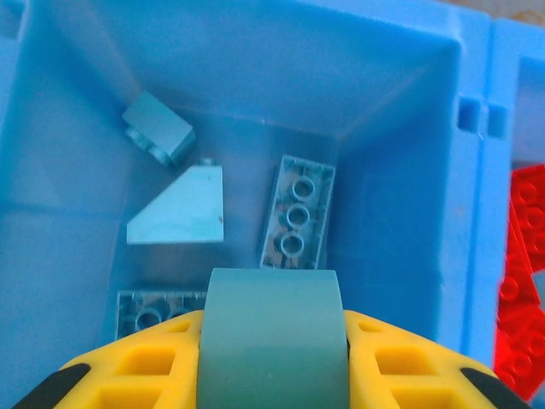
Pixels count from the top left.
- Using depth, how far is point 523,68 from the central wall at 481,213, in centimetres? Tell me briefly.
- Straight-line distance, point 523,68 to the central wall at 481,213: 5.8 centimetres.
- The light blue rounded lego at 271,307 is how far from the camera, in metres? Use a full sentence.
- The distance from the camera to the light blue rounded lego at 271,307 is 0.075 metres.
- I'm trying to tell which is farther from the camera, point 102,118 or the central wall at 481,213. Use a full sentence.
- Of point 102,118 and the central wall at 481,213, the one with the larger depth is point 102,118.
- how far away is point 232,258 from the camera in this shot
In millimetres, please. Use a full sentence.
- Point 232,258 appears at a camera distance of 202 millimetres.
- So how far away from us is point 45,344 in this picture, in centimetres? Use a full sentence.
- The camera is separated from point 45,344 by 12.7 centimetres.
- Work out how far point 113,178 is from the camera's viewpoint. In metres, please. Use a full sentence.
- Point 113,178 is at a depth of 0.167 metres.
